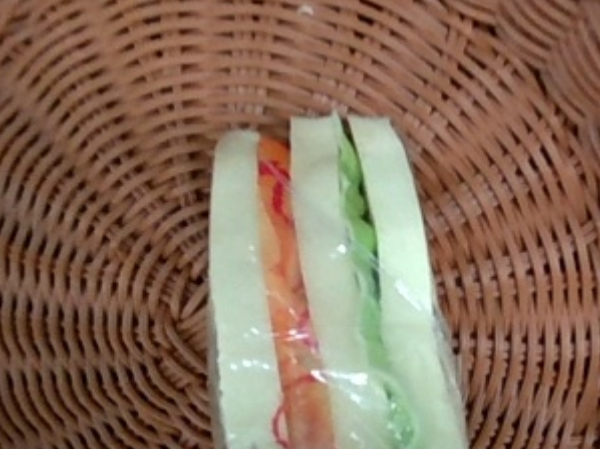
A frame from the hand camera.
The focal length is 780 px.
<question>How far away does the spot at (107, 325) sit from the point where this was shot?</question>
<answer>I'd estimate 24.9cm.</answer>
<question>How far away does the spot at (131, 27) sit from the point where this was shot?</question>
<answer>I'd estimate 23.2cm.</answer>
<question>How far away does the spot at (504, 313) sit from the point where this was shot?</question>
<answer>I'd estimate 21.6cm.</answer>
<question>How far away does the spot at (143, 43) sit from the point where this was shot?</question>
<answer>I'd estimate 23.2cm.</answer>
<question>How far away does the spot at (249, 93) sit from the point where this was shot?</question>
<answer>I'd estimate 22.7cm.</answer>
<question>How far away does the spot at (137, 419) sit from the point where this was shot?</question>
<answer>I'd estimate 25.2cm.</answer>
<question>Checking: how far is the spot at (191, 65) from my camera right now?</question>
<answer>23.1cm or so.</answer>
